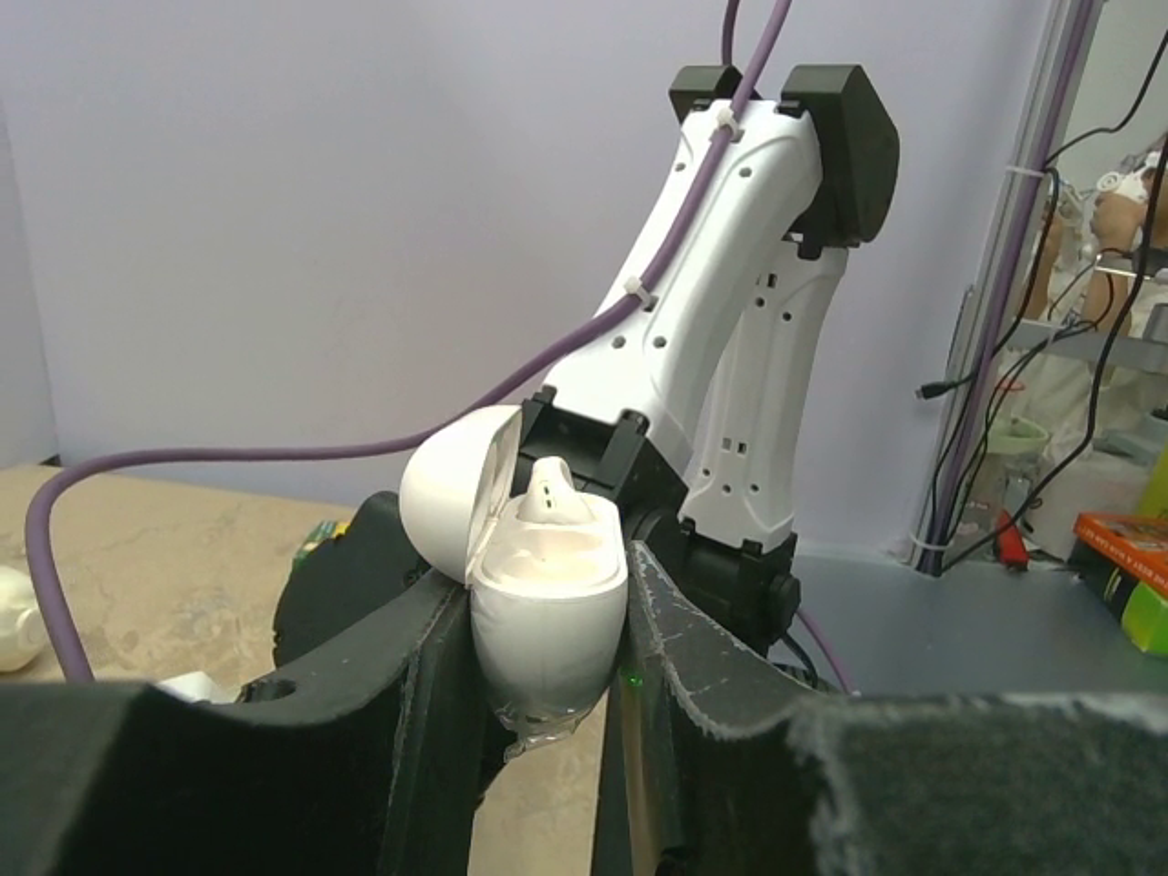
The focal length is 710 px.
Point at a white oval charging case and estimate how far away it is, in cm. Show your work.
Pixel: (537, 555)
Edges: (461, 420), (599, 696)
Size in the image = √((599 - 461)² + (696 - 420)²) = 309 px
Real size ≈ 4.9 cm
Distance from the camera = focal length × real size / size in the image = 710 × 4.9 / 309 = 11.3 cm
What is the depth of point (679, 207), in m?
0.329
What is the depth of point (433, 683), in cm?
9.4
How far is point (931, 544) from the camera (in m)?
0.771
